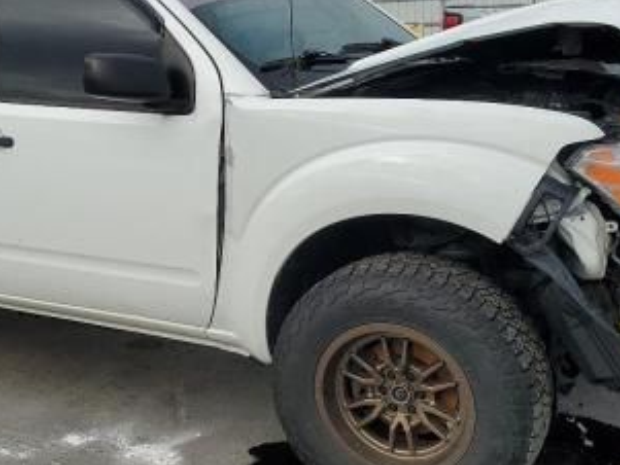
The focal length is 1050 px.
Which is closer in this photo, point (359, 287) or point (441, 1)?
point (359, 287)

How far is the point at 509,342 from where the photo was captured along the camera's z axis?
10.3 ft

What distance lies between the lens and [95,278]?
151 inches

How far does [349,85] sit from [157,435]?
61.8 inches

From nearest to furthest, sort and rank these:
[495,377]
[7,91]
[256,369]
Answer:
[495,377], [7,91], [256,369]

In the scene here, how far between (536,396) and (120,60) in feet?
5.39

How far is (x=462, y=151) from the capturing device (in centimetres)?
317

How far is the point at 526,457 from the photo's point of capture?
125 inches

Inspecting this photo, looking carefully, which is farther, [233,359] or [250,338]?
[233,359]

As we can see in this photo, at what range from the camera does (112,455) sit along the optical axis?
12.7 feet

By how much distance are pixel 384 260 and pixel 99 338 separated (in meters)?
2.27

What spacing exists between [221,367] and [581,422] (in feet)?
5.20

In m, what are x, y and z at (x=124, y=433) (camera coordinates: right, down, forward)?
(-0.73, 0.79, 4.08)

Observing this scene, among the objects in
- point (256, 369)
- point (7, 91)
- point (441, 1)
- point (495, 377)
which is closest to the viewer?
point (495, 377)

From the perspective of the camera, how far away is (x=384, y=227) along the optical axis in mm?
3560

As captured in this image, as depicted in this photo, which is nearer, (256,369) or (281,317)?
(281,317)

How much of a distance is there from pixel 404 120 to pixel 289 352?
0.82 meters

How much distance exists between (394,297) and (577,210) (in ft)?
1.89

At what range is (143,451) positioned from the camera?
3.92 m

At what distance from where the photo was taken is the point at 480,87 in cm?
375

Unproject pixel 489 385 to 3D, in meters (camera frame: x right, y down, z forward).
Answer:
(0.51, 0.45, 3.14)

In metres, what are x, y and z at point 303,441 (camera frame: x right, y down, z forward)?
(-0.02, 0.68, 3.44)

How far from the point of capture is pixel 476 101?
3.34m
